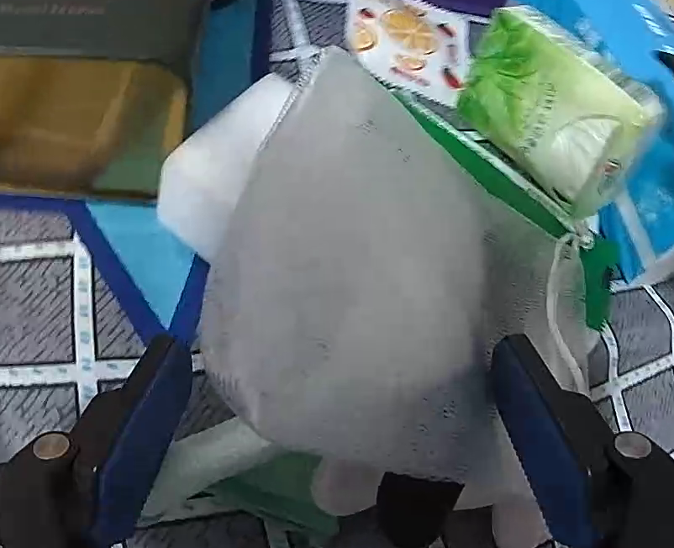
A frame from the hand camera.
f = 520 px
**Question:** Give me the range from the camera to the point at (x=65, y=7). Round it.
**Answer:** About 10 centimeters from the camera.

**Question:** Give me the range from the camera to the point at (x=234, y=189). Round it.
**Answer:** About 12 centimeters from the camera.

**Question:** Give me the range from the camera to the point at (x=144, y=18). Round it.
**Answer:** About 10 centimeters from the camera.

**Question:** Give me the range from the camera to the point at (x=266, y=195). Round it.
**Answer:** About 10 centimeters from the camera.

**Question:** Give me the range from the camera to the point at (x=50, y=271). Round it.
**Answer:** About 13 centimeters from the camera.

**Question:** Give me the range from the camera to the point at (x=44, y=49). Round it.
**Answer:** About 9 centimeters from the camera.

